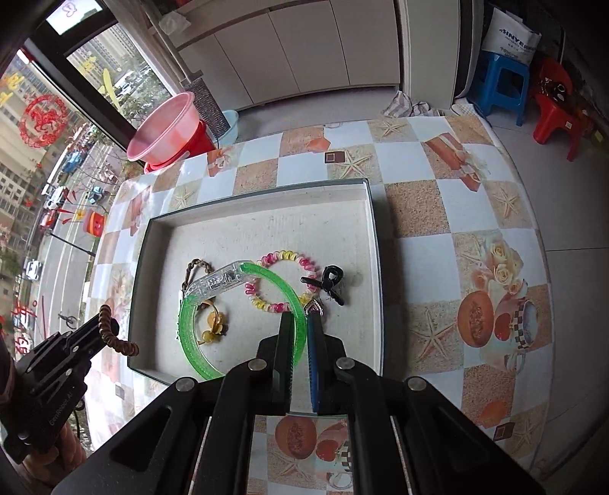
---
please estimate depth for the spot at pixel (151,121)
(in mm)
The camera is 818 millimeters from the spot at pixel (151,121).
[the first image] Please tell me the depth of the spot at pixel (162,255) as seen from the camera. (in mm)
Looks like 294 millimeters.
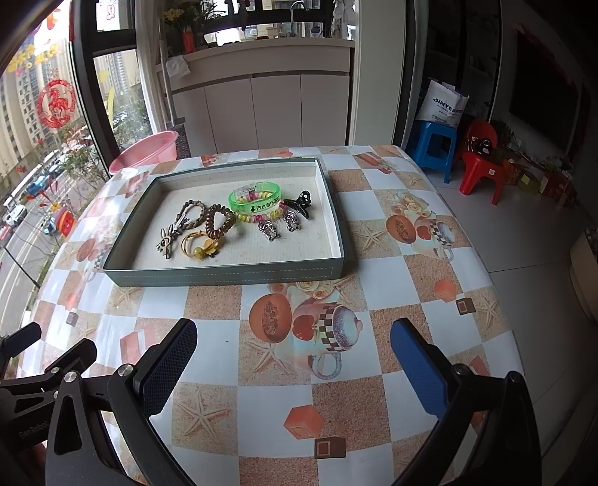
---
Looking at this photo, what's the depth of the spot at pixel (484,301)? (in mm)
About 201 millimeters from the camera.
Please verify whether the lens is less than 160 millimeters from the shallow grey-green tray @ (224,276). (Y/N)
N
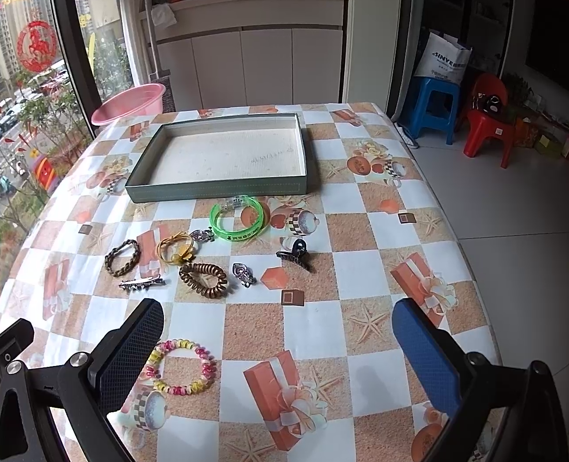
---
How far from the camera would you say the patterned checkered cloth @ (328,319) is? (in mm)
Close to 278 millimeters.
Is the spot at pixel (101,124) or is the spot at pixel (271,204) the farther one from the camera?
The spot at pixel (101,124) is deeper.
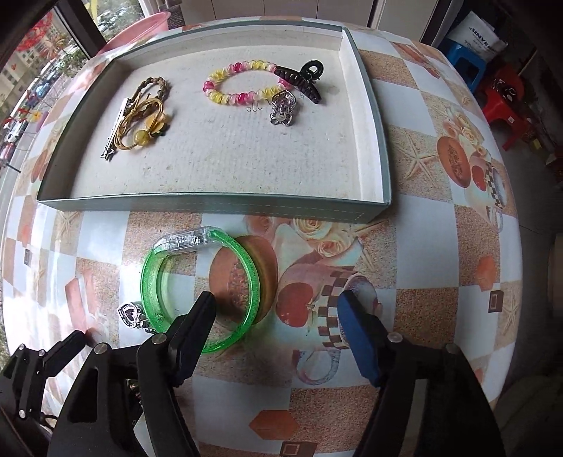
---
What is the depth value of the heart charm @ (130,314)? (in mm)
About 116 millimeters from the camera.
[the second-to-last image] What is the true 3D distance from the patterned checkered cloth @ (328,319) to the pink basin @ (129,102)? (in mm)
I'd say 1432 millimeters.
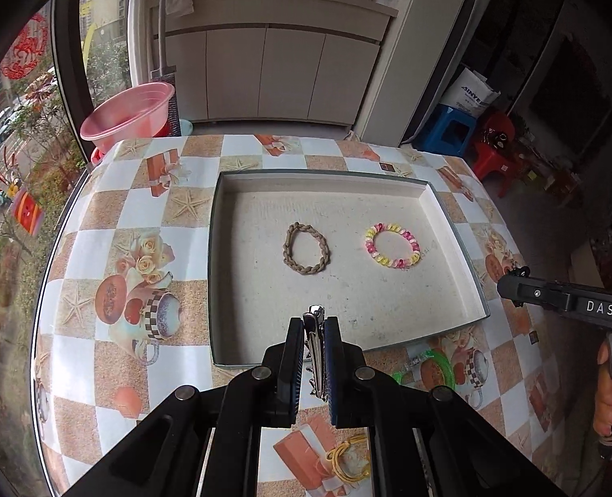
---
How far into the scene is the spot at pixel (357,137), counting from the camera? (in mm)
Its depth is about 1343 millimeters.
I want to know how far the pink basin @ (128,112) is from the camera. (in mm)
Maybe 735 millimeters.
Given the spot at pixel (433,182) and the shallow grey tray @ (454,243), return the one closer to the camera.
The shallow grey tray @ (454,243) is nearer.
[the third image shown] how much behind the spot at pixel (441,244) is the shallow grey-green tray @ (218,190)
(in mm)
The shallow grey-green tray @ (218,190) is 57 millimeters farther back.
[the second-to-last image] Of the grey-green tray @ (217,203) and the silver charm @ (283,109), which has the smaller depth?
The grey-green tray is closer to the camera.
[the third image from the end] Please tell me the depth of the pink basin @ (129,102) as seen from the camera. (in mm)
About 1135 millimeters from the camera.
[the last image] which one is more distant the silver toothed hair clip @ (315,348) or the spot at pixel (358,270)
The spot at pixel (358,270) is more distant.
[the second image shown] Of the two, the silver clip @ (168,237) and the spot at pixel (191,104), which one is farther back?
Farther: the spot at pixel (191,104)
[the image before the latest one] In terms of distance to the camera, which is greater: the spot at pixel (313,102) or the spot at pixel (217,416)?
It's the spot at pixel (313,102).
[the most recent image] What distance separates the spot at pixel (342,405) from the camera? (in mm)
It's 62 millimeters away.
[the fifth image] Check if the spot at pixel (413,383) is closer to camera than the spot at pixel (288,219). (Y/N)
Y
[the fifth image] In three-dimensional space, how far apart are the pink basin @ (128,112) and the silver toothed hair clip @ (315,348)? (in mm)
That's roughly 1161 millimeters.
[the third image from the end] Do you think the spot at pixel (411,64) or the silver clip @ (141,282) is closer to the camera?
Looks like the silver clip @ (141,282).
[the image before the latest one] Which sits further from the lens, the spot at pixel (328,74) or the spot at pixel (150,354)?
The spot at pixel (328,74) sits farther back.
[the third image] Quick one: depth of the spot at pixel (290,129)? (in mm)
530 millimeters, roughly.
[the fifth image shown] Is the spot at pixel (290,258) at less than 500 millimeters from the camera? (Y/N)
Y
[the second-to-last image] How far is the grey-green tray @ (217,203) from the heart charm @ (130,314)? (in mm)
Looks like 98 millimeters.
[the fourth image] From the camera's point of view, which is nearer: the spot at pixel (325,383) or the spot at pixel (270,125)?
The spot at pixel (325,383) is closer.
